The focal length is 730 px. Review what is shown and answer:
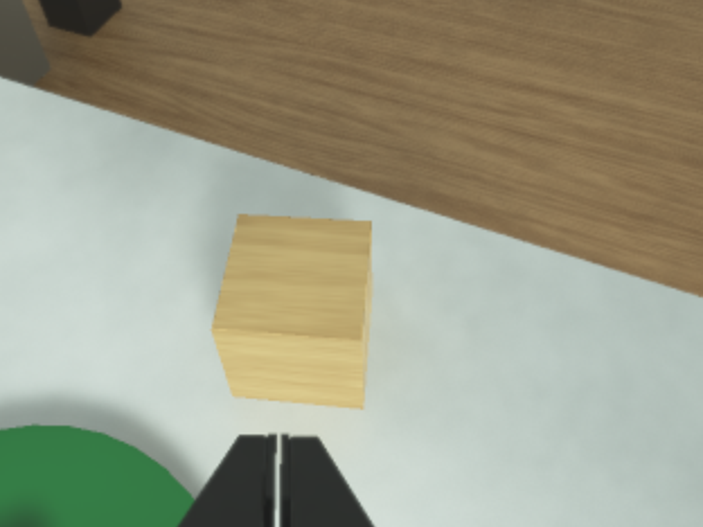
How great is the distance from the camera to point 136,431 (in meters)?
0.295

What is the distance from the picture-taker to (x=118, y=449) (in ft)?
0.901

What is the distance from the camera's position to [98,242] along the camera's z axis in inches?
13.82

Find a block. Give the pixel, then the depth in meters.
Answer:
(296,309), 0.264 meters

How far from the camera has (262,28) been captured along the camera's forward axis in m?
1.854

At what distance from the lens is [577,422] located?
29.7cm
